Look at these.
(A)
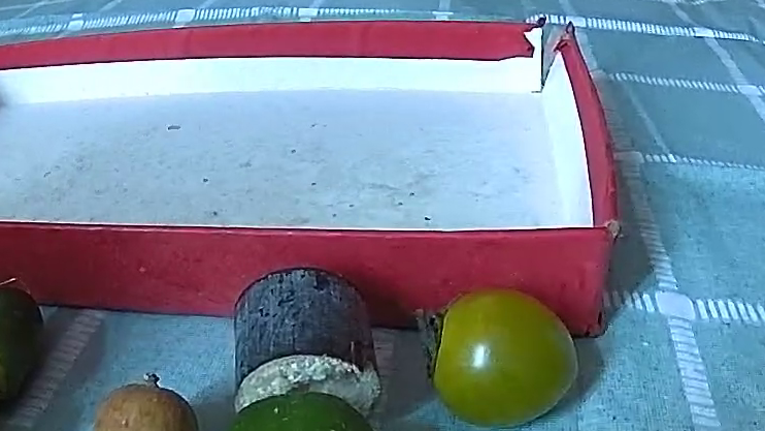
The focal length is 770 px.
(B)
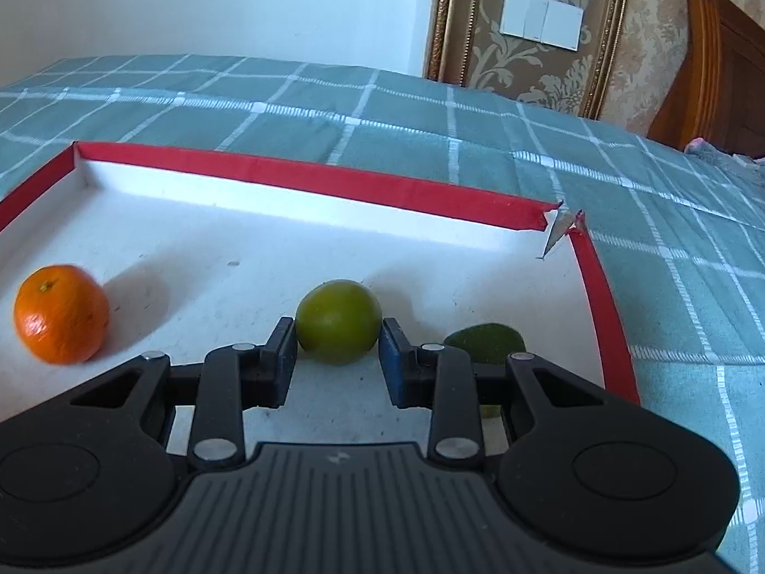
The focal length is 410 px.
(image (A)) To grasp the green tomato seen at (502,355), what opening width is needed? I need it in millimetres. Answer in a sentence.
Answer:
The green tomato seen at (502,355) is approximately 35 millimetres in width.
